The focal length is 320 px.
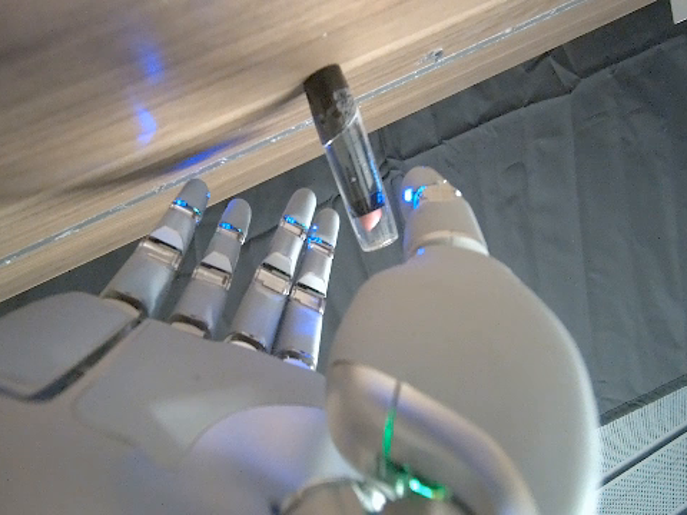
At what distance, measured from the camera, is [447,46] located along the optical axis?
0.690 ft

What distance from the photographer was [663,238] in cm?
82.4

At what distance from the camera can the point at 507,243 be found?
29.36 inches

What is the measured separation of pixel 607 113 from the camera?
73.4cm

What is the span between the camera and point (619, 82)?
727 millimetres

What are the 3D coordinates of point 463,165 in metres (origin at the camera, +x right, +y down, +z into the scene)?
(0.231, -0.169, 0.677)

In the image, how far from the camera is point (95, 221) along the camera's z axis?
199mm

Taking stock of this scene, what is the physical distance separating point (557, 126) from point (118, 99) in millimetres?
821

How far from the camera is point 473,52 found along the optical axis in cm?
27.4

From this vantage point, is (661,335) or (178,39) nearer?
(178,39)

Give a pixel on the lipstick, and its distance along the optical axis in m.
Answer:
(351, 169), 0.145 m

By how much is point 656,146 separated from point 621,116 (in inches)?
4.22

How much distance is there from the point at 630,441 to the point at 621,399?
0.779m

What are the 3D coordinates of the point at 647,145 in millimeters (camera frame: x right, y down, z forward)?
(626, -216, 771)

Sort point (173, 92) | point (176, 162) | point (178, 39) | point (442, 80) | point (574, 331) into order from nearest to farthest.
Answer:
point (178, 39) → point (173, 92) → point (176, 162) → point (442, 80) → point (574, 331)

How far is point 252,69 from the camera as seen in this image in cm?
10.5

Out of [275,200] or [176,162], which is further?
[275,200]

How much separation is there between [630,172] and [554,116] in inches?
8.59
